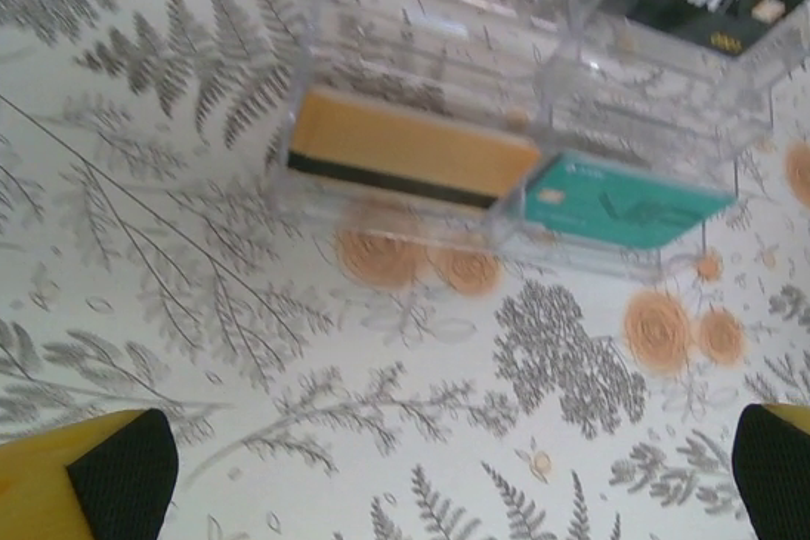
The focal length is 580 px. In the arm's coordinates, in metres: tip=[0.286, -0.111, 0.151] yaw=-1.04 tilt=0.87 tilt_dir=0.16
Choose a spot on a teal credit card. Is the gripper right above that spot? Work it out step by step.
Teal credit card: pixel (608, 203)
Going straight down, the gripper lands at: (304, 432)
Error right in the image ≈ 0.120 m
Error up in the image ≈ 0.094 m
Image right, in the arm's axes = (cos(yaw), sin(yaw)) = (cos(-1.04), sin(-1.04)) = (0.506, -0.862)
Image up, in the arm's axes = (-sin(yaw), cos(yaw)) = (0.862, 0.506)
Move = error right × image right + error up × image up = 0.120 × (0.506, -0.862) + 0.094 × (0.862, 0.506) = (0.142, -0.056) m
Goal = tip + move = (0.286, -0.111) + (0.142, -0.056) = (0.428, -0.167) m
Distance to move = √(0.142² + (-0.056)²) = 0.153 m
Lined up (within 0.02 m)? 0.153 ≥ 0.02, so no
